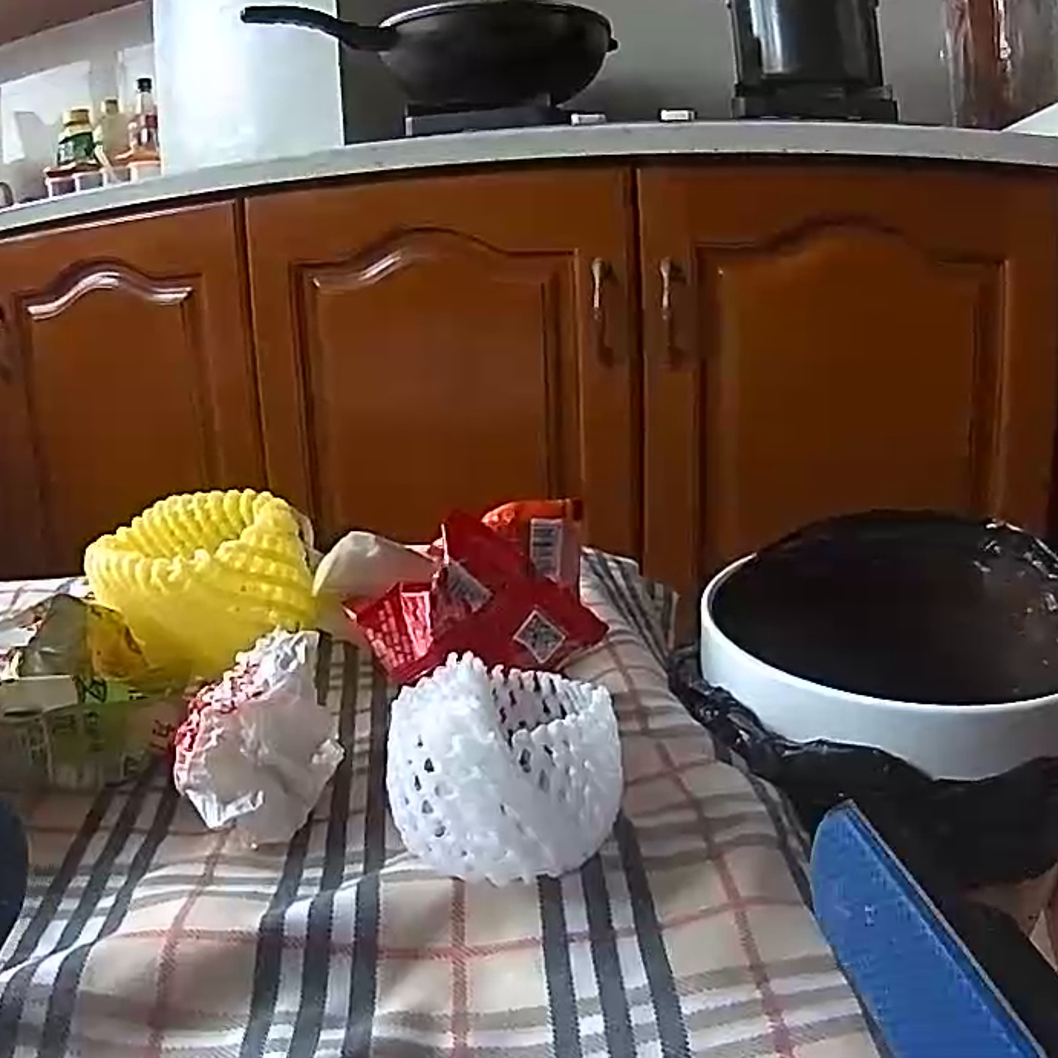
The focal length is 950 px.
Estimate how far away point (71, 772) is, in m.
0.339
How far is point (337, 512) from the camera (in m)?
1.129
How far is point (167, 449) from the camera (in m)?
1.192
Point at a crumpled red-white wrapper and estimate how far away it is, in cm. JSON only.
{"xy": [257, 747], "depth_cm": 29.1}
